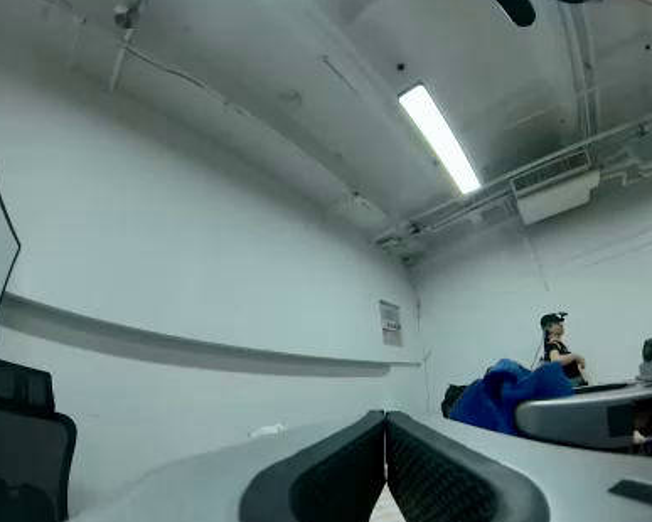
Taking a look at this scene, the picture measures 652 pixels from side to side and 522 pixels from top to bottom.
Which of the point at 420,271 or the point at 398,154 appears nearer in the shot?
the point at 398,154

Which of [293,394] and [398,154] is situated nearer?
[293,394]

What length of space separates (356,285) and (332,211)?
0.825 metres

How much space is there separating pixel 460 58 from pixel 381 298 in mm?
2541

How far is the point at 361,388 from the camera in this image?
2347mm

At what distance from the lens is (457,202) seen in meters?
2.807

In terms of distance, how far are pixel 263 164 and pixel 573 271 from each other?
3458mm

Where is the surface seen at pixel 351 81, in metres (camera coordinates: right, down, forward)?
(0.146, -1.448, 1.848)

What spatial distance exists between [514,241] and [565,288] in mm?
873

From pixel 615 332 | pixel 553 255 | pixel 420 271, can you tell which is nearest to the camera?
pixel 615 332

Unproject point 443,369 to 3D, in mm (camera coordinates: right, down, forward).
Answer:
(1456, 1379, 2773)

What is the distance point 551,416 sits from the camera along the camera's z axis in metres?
0.094

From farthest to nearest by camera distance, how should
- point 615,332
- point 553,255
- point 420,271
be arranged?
point 420,271, point 553,255, point 615,332

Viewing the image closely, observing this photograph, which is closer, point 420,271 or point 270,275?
point 270,275

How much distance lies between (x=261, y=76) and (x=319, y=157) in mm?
825

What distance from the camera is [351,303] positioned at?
2529 millimetres

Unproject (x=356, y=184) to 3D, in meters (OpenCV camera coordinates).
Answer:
(0.295, -0.793, 2.572)

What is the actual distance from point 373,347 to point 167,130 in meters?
2.667

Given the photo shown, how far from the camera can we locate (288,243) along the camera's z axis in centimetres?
228.5

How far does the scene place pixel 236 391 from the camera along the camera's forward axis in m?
1.604

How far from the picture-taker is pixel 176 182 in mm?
1748

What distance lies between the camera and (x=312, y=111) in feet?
6.873

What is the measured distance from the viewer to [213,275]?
67.03 inches
